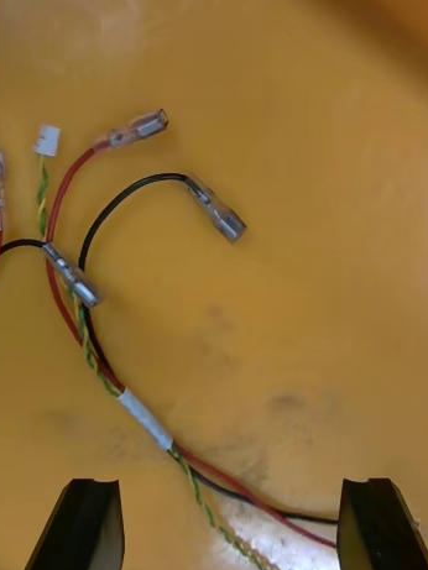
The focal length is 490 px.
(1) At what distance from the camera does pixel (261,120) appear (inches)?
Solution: about 5.3 in
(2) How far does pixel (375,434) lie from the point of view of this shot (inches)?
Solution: about 6.4 in
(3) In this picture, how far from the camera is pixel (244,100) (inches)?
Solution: about 5.2 in
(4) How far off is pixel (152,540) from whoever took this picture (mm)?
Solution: about 176 mm
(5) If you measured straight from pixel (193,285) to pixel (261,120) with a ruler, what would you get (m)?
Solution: about 0.052 m
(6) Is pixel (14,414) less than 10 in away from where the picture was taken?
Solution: yes
